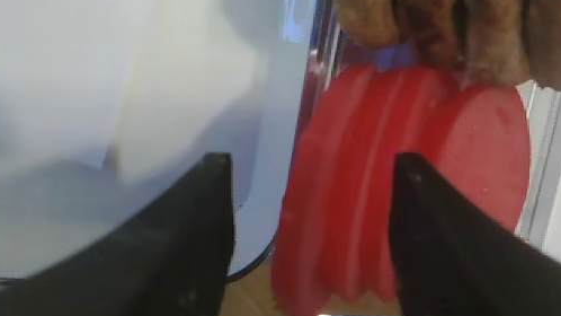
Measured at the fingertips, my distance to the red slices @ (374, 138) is 3.9cm.
